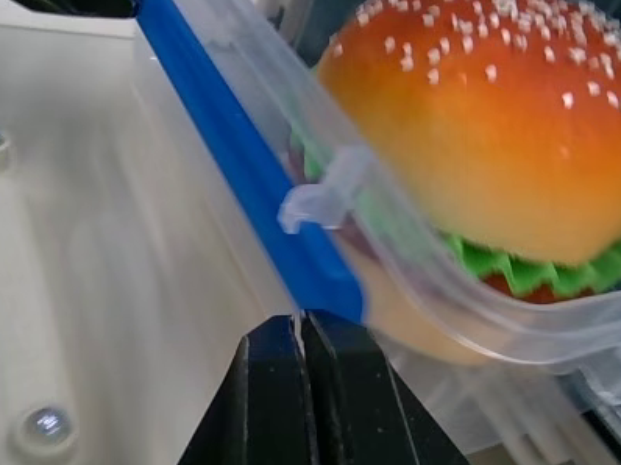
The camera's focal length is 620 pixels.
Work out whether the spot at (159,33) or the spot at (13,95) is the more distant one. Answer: spot at (13,95)
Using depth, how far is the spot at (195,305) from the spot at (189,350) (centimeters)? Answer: 2.0
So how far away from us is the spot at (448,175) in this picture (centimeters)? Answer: 13.6
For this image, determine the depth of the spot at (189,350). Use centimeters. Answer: 18.6
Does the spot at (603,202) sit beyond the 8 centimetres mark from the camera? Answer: Yes
